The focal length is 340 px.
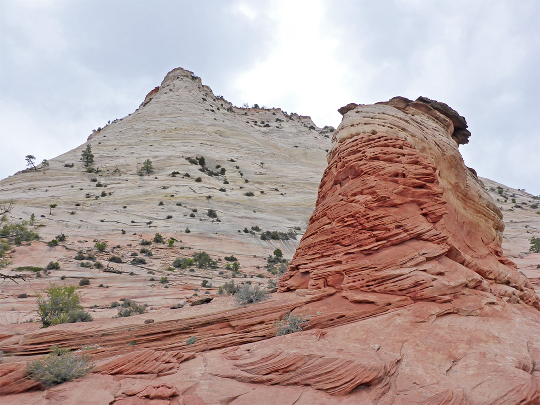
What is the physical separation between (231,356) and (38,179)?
42.0 meters

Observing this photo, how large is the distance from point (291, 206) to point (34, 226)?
960 inches

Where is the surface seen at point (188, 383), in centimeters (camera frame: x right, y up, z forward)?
(-134, -297, 549)

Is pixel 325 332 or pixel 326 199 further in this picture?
pixel 326 199

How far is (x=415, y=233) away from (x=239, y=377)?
5623mm

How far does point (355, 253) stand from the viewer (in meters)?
8.77

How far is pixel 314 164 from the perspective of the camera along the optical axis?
5822 centimetres

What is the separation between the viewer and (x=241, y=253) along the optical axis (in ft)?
87.9

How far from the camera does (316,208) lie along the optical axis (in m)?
11.4

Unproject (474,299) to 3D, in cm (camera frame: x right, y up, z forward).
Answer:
(461, -218, 755)

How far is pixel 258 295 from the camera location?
9.22 m

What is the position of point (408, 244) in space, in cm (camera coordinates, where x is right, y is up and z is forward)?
(352, -106, 852)

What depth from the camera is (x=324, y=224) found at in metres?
9.98

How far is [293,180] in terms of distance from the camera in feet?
155

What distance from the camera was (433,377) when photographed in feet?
16.8

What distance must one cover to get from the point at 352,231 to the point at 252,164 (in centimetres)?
4382

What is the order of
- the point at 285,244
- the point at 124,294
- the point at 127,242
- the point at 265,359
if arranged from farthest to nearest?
the point at 285,244
the point at 127,242
the point at 124,294
the point at 265,359

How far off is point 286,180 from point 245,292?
1527 inches

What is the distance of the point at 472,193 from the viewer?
40.9ft

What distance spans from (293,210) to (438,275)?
3030cm

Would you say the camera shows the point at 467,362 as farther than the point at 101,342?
No

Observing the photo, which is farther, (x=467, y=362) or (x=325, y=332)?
(x=325, y=332)

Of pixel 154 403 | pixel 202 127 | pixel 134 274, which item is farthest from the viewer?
pixel 202 127
